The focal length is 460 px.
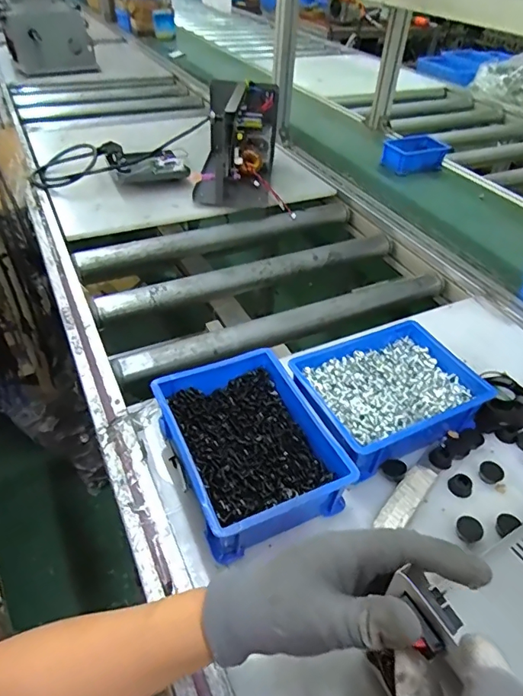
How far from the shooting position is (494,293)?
2.581 ft

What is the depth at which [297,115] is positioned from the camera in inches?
57.59

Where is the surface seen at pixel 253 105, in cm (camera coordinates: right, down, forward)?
(-1.9, -57.7, 110.1)

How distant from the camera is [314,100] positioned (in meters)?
1.48

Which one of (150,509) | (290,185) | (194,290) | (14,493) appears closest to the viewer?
(150,509)

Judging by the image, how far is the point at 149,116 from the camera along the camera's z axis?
4.886ft

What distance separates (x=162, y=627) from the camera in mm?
298

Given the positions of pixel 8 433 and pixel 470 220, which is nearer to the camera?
pixel 470 220

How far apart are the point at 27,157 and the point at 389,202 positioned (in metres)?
0.90

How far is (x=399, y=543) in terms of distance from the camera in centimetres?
27.6

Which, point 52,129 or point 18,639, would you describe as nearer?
point 18,639

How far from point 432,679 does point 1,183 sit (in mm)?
1190

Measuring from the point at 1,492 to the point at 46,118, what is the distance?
1190 millimetres

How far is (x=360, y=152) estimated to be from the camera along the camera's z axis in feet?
4.62

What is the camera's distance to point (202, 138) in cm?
118.3

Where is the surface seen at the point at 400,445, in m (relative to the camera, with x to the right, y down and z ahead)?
(0.160, 0.112, 0.533)

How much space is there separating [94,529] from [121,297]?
845 millimetres

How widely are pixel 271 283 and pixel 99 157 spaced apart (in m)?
0.55

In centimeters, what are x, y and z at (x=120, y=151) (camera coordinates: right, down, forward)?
(-33.5, -46.7, 109.8)

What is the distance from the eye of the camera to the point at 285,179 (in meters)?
1.15

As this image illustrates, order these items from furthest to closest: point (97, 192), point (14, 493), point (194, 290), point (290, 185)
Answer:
point (14, 493) → point (290, 185) → point (97, 192) → point (194, 290)

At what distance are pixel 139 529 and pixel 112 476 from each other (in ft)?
0.23
